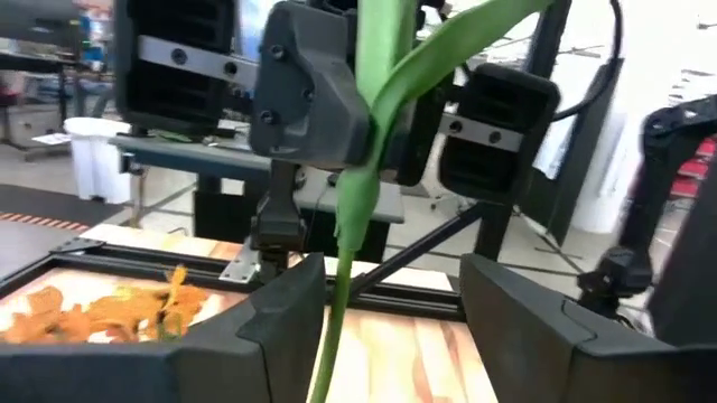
- Looking at this photo, what's the depth of point (519, 165) in m? Format: JSON
- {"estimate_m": 0.171}
- What is the depth value of point (348, 136) in m? Format: JSON
- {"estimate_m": 0.083}
- I'd like the distance from the camera to point (553, 19). (Unit: m) Format: JSON
- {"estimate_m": 0.499}
- Kindly provide the distance between point (553, 19) and point (519, 165). (Unit: m) Format: JSON
- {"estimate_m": 0.449}
- point (52, 282) vs point (99, 242), which is further away
Format: JSON
- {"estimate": "point (99, 242)"}
- what is distance of point (30, 112) to the camera
(Unit: m) Format: JSON
- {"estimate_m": 3.883}
- Next, the distance between point (52, 282) and point (30, 112). (Unit: m) Format: JSON
- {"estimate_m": 4.660}
- depth from camera for point (30, 162)
(Unit: m) Format: JSON
- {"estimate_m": 3.327}
